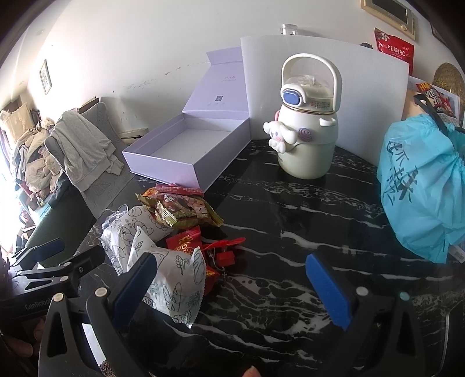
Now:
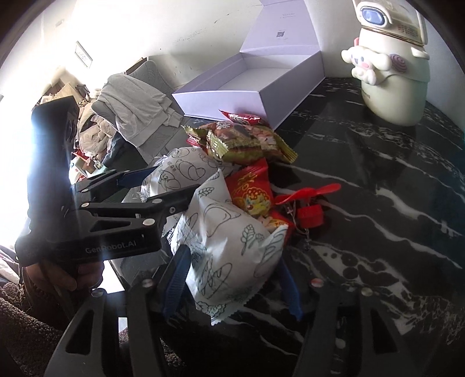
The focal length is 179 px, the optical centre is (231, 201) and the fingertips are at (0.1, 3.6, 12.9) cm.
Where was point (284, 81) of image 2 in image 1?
[214, 152]
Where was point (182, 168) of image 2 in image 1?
[137, 227]
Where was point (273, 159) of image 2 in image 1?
[205, 224]
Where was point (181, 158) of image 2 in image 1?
[136, 217]
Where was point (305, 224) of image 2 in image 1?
[221, 263]
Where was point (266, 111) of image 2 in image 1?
[198, 180]
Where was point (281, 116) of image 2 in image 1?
[209, 181]
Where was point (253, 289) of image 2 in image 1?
[196, 306]
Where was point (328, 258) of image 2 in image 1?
[246, 284]
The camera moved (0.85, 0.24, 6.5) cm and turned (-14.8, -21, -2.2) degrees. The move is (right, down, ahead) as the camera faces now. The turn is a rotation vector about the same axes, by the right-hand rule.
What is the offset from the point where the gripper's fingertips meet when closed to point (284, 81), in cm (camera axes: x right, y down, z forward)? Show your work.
In image 1: (214, 152)
Lens distortion: too large to triangulate
Estimated depth: about 17.7 cm
Right of the camera: about 6.6 cm
Down from the camera: about -14.7 cm
From the fingertips = (right, down, depth) - fingertips = (6.6, -14.7, 17.7) - (0.1, 3.6, 12.9) = (6.5, -18.3, 4.8) cm
If I closed now, would that point be between the fingertips? no
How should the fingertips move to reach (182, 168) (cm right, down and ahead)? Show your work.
In image 1: (137, 227)
Lens distortion: too large to triangulate
Estimated depth: about 16.1 cm
Right of the camera = (x - centre x) * depth / focal length = (182 - 231) * 16.1 / 179 = -4.4 cm
Down from the camera = (y - centre y) * depth / focal length = (168 - 201) * 16.1 / 179 = -3.0 cm
From the fingertips = (right, down, depth) - fingertips = (-4.4, -3.0, 16.1) - (0.1, 3.6, 12.9) = (-4.5, -6.6, 3.2) cm
If I closed now, would that point be between the fingertips? no
